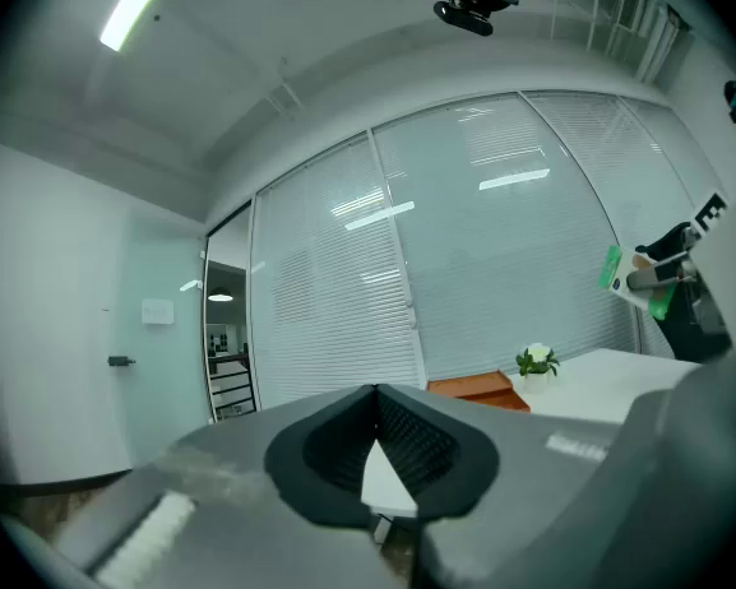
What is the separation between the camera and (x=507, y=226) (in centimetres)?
69.7

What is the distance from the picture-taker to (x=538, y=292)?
0.635m

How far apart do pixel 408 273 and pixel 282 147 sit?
60.89 inches

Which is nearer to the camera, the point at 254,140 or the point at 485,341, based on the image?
the point at 485,341

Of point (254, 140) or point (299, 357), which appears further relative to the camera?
point (254, 140)

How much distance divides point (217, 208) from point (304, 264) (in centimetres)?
147.5

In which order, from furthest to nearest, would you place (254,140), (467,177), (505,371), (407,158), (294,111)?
(254,140)
(294,111)
(407,158)
(467,177)
(505,371)

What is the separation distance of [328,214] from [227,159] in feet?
6.477

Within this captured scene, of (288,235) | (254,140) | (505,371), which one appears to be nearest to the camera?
(505,371)

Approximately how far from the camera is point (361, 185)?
0.989 metres

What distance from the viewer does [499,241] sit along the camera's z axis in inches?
27.89

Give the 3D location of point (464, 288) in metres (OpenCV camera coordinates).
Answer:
(0.404, -0.021, 0.753)

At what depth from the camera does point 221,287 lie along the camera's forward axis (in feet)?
8.736

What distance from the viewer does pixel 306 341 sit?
1014 mm

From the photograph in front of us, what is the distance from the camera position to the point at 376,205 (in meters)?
0.937

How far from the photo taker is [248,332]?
3.940 ft

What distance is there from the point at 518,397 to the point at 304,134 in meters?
1.974

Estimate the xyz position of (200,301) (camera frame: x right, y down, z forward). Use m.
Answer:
(-1.638, 0.091, 1.543)

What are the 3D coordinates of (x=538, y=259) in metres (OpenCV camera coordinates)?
(0.712, -0.136, 0.640)

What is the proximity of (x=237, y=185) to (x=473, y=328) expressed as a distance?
2200 millimetres

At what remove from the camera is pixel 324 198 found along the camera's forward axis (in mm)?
1079

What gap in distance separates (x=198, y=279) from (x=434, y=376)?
2.159 m

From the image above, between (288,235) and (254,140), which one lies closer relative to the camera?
(288,235)
